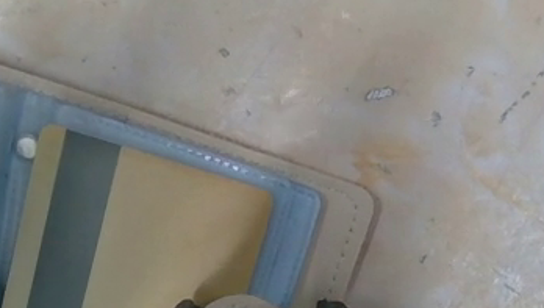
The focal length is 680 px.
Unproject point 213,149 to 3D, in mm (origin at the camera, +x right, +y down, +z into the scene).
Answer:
(-13, -1, 153)

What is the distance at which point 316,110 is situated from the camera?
14.9 centimetres

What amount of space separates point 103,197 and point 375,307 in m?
0.067

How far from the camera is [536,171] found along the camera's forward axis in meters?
0.142

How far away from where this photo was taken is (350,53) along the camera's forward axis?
0.147 m

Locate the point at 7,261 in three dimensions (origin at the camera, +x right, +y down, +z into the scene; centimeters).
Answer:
(-6.4, 2.6, 16.1)

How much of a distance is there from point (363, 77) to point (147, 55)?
0.158 feet

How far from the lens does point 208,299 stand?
15.3cm

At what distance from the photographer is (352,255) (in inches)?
5.89

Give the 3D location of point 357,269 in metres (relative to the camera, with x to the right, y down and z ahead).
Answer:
(0.019, 0.026, 0.150)

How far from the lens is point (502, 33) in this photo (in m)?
0.142

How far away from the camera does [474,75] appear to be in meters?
0.143

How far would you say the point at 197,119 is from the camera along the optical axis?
0.153 m

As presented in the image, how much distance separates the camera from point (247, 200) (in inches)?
5.98

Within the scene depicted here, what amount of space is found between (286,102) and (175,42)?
28mm

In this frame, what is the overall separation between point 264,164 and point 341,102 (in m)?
0.022

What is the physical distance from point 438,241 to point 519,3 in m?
0.052
